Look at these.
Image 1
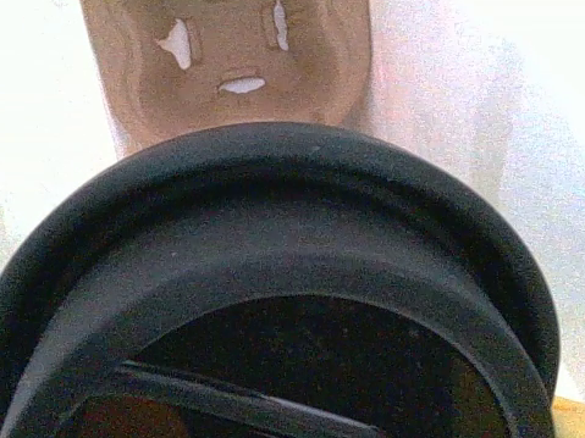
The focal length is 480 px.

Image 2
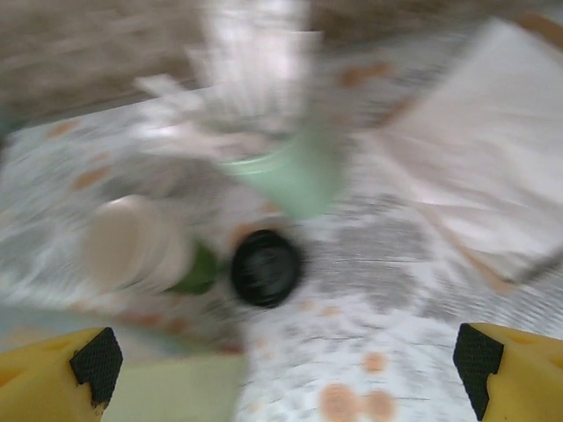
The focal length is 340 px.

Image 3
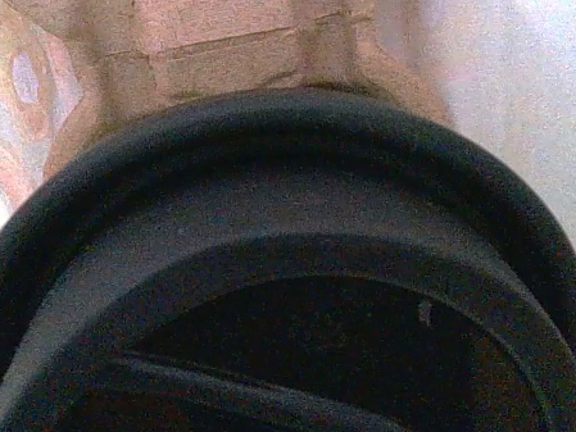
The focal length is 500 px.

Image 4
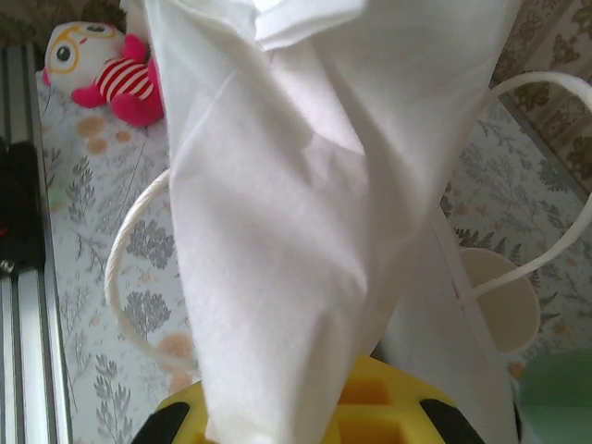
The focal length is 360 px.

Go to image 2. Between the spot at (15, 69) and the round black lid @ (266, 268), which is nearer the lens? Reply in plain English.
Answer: Looks like the round black lid @ (266, 268).
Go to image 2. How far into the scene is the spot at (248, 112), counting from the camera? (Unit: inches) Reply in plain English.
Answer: It's about 10.9 inches away.
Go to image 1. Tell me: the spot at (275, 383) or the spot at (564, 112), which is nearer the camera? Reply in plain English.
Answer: Should be the spot at (275, 383).
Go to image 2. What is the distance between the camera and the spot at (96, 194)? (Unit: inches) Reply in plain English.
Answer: I'd estimate 23.2 inches.
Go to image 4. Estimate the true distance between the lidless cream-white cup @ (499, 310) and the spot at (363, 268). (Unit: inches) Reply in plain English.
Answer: Roughly 11.4 inches in a straight line.
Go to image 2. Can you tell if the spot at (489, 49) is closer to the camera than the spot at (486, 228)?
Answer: no
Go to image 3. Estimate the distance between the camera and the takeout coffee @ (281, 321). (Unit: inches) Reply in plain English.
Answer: Somewhere near 2.4 inches.
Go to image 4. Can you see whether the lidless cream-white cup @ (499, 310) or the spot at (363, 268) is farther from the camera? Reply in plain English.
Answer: That would be the lidless cream-white cup @ (499, 310).
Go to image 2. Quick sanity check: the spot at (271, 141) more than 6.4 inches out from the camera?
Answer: yes
